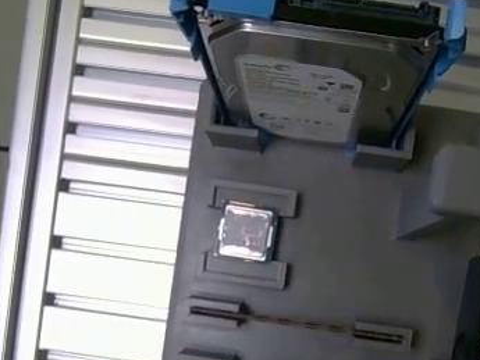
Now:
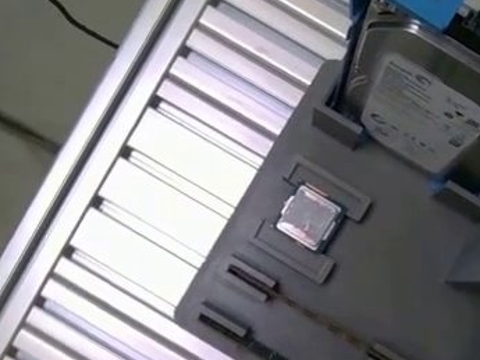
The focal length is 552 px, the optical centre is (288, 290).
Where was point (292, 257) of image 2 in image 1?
[247, 275]
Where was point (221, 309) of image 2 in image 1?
[201, 350]
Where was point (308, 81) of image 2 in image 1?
[194, 107]
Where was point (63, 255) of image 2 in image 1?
out of view
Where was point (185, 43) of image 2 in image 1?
[68, 120]
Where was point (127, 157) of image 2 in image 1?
[59, 246]
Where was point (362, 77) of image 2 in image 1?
[231, 86]
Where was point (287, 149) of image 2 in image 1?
[200, 177]
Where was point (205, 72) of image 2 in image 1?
[98, 139]
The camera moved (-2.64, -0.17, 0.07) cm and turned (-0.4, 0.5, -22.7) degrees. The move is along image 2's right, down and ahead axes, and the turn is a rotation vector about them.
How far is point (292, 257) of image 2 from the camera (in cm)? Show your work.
Match in image 1: (247, 275)
Lens distortion: small
With the camera's turn undone = (247, 275) rotated by (0.4, -0.5, 22.7) degrees = (252, 256)
Shift in x = 252 - 292 = -40 px
Pixels from centre = 252 - 288 = -36 px
Depth = (focal length * move right - pixels from centre * move ahead) / shift = (552 * (-2.64) - (-36) * 0.07) / (-40) = (-1457.28 - (-2.52)) / (-40) = -1454.76 / (-40) = 36.4 cm
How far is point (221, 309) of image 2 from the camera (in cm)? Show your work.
Match in image 1: (201, 350)
Lens distortion: small
With the camera's turn undone = (201, 350) rotated by (0.4, -0.5, 22.7) degrees = (181, 307)
Shift in x = 181 - 221 = -40 px
Pixels from centre = 181 - 288 = -107 px
Depth = (focal length * move right - pixels from centre * move ahead) / shift = (552 * (-2.64) - (-107) * 0.07) / (-40) = (-1457.28 - (-7.49)) / (-40) = -1449.79 / (-40) = 36.2 cm
